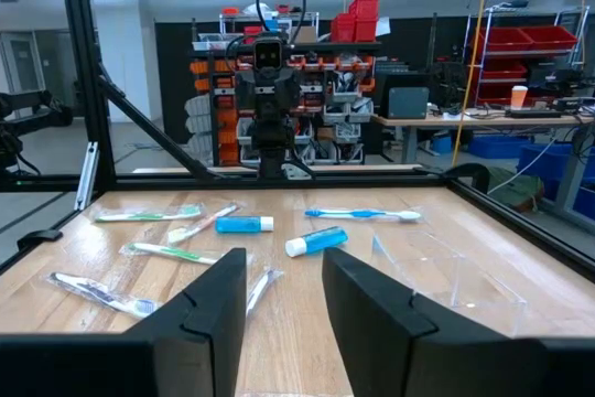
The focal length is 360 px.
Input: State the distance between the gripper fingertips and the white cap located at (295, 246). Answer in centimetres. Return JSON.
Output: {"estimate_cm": 37.6}
